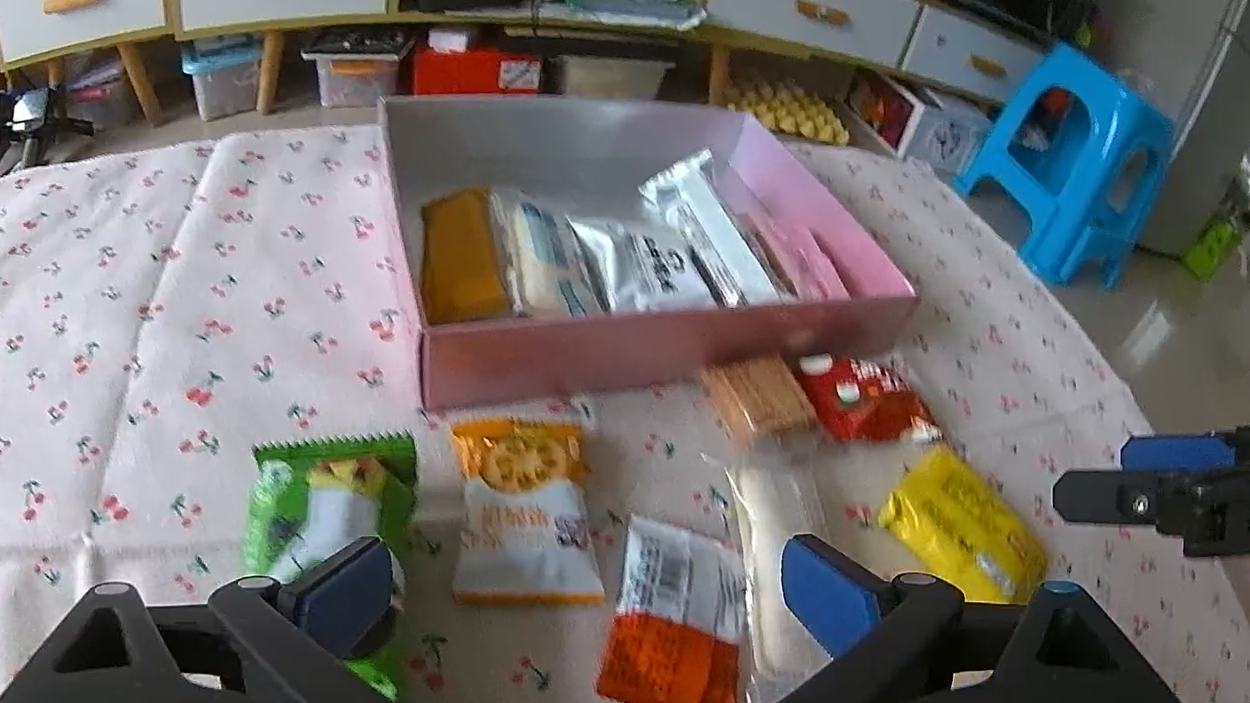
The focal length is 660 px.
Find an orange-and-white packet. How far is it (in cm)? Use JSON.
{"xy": [525, 545], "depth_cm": 21.3}
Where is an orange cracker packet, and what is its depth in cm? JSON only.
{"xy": [672, 645], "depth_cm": 19.9}
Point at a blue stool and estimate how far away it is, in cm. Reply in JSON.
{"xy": [1112, 148], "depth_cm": 91.1}
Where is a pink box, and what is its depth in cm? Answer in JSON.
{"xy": [584, 156], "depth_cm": 40.7}
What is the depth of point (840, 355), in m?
0.322
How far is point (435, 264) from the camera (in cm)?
29.8
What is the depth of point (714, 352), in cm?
28.5
